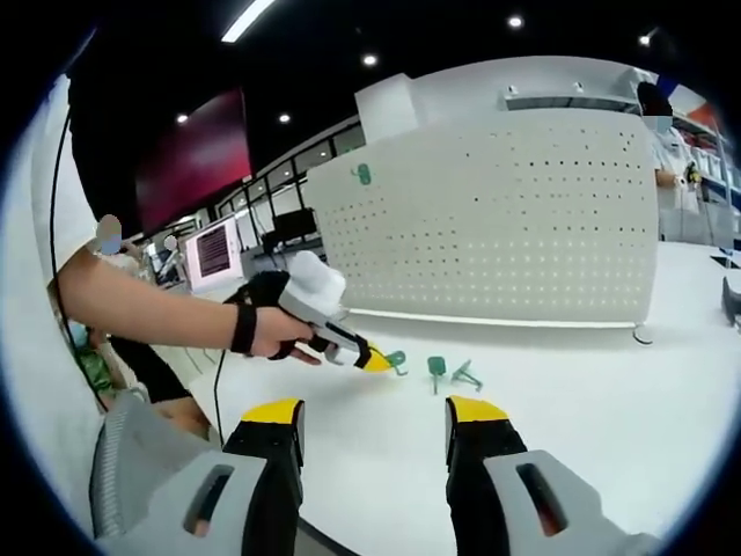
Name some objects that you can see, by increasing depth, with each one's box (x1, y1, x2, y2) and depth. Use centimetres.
white pegboard: [305, 109, 658, 322], 30.5 cm
green plastic hook: [427, 356, 446, 395], 32.0 cm
green plastic hook: [452, 359, 483, 392], 32.2 cm
green plastic hook: [386, 351, 409, 376], 35.2 cm
green plastic hook: [351, 163, 372, 185], 45.0 cm
computer monitor: [184, 217, 243, 293], 75.2 cm
computer monitor: [273, 209, 317, 241], 282.7 cm

